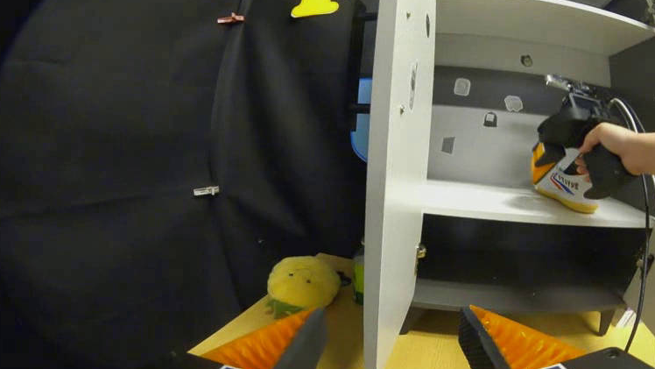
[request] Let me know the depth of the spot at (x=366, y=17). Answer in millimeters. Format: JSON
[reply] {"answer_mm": 756}
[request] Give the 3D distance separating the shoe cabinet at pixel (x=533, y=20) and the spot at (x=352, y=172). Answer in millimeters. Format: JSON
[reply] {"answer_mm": 699}
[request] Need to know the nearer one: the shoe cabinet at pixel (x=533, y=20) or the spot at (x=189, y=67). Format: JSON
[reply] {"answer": "shoe cabinet at pixel (x=533, y=20)"}
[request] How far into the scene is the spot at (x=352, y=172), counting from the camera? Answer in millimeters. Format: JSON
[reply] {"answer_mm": 876}
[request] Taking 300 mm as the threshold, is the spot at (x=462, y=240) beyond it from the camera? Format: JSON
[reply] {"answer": true}
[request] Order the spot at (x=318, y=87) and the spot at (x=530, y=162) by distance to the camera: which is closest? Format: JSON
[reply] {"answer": "spot at (x=530, y=162)"}
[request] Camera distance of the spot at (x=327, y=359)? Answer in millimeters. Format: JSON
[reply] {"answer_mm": 440}
